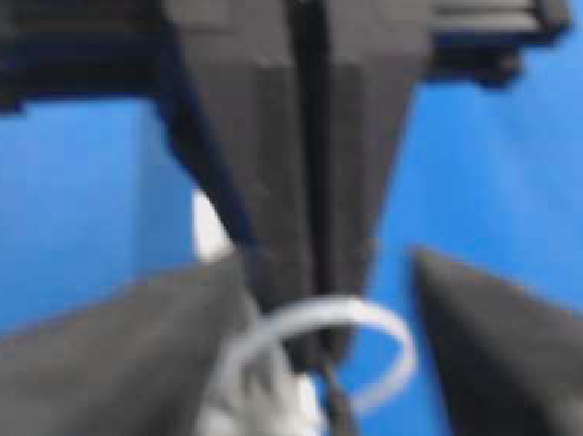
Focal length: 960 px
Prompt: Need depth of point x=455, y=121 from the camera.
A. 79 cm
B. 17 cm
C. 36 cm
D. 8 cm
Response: C.

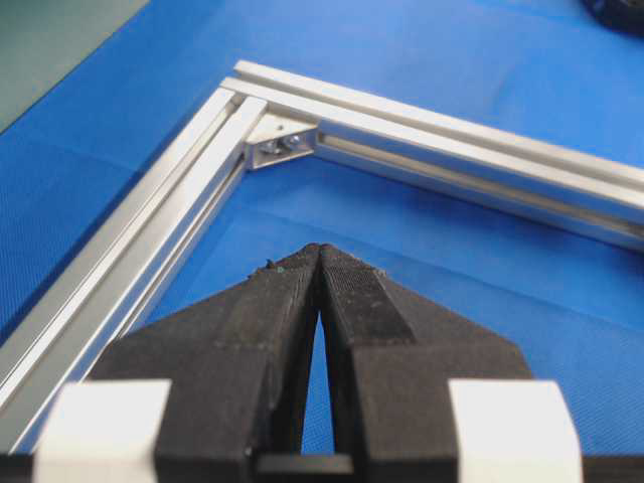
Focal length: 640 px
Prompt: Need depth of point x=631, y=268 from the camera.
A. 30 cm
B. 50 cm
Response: A.

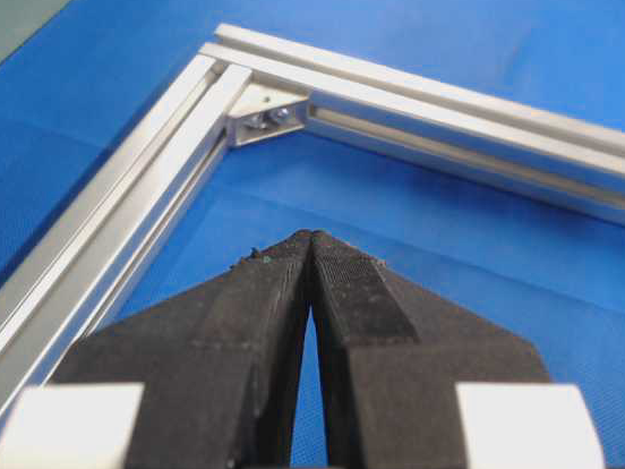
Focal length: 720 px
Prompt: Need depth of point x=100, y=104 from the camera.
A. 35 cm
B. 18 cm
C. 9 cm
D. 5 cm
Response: A.

